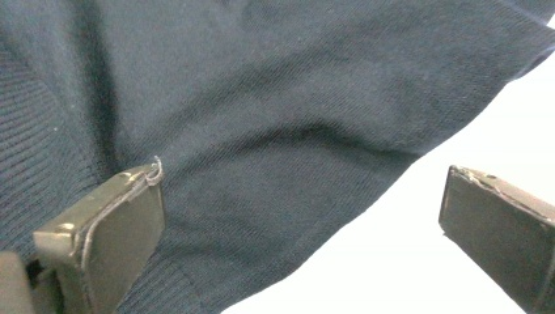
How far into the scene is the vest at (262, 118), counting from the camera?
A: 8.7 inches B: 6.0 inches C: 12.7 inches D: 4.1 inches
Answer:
B: 6.0 inches
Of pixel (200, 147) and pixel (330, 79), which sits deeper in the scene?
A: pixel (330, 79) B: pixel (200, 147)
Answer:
A: pixel (330, 79)
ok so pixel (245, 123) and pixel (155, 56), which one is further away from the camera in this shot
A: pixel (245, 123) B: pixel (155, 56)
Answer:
B: pixel (155, 56)
